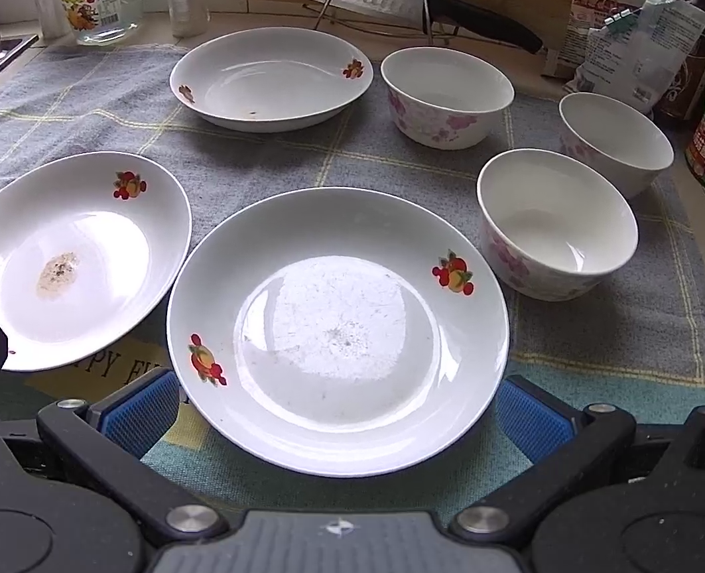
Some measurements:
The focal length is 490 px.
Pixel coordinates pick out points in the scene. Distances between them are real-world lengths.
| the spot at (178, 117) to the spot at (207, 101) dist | 3.0 cm. |
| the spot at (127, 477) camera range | 6.4 cm. |
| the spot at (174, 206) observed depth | 30.0 cm. |
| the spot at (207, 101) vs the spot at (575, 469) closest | The spot at (575, 469). |
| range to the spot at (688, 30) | 37.0 cm. |
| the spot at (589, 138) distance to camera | 40.0 cm. |
